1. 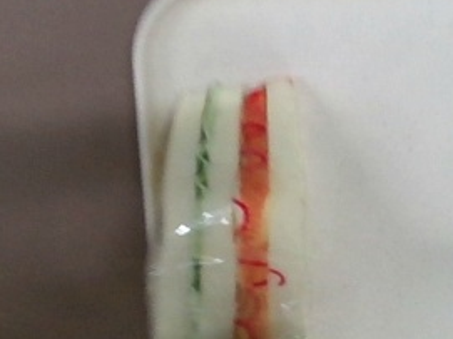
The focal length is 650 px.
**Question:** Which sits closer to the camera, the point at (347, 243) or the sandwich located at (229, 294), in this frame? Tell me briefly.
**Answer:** the sandwich located at (229, 294)

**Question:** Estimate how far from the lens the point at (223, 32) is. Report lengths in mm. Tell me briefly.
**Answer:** Close to 262mm.

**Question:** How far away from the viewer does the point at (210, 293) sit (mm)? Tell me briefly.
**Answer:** 208mm or so.

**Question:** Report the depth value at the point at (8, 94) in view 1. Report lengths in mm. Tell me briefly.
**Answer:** 278mm.

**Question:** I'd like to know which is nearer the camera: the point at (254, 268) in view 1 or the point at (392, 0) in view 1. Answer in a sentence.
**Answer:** I'd say the point at (254, 268) in view 1.

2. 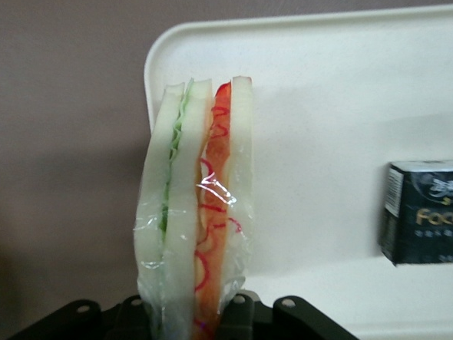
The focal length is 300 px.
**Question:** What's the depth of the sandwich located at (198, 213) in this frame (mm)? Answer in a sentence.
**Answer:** It's roughly 131mm from the lens.

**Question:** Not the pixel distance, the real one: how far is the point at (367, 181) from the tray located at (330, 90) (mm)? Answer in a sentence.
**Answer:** They're about 74mm apart.

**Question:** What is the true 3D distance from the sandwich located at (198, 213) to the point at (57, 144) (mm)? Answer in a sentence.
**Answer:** They're about 154mm apart.

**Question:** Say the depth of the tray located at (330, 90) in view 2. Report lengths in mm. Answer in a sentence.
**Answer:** It's roughly 208mm from the lens.

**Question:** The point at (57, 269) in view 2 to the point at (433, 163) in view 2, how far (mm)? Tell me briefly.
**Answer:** Just about 310mm.

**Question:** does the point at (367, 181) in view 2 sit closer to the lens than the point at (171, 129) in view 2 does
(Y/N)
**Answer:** N.

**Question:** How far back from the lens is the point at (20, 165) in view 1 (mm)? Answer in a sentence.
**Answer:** It's roughly 285mm from the lens.

